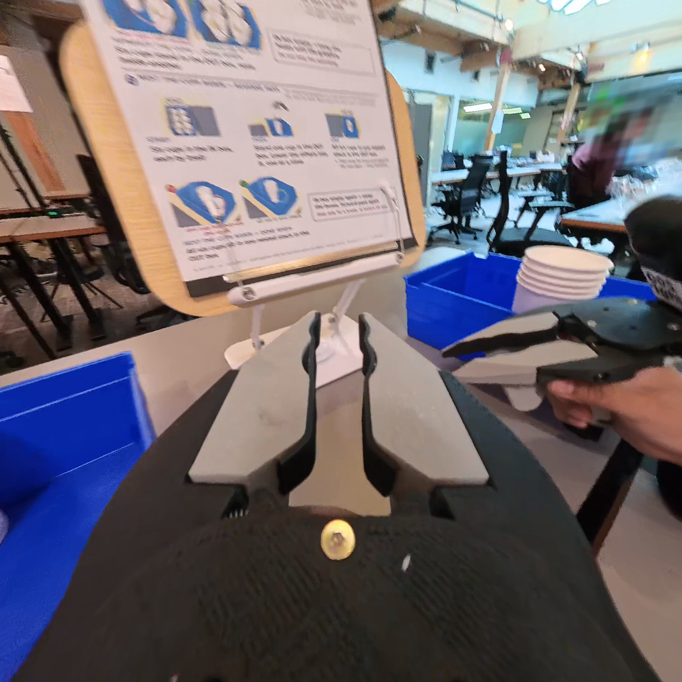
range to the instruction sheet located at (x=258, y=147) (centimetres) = 27.8
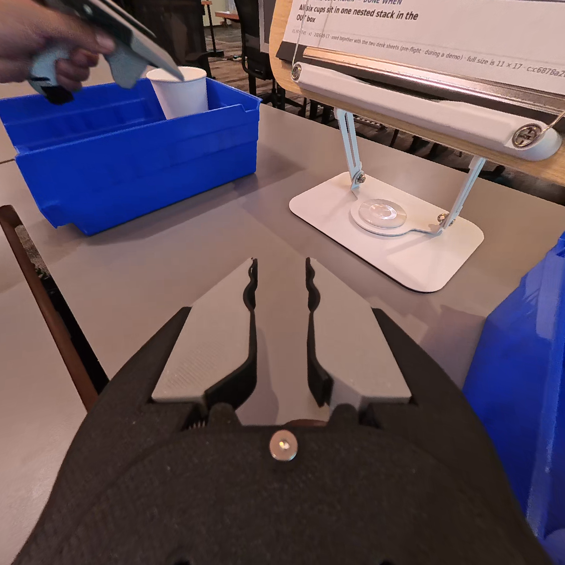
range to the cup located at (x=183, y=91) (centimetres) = 35.5
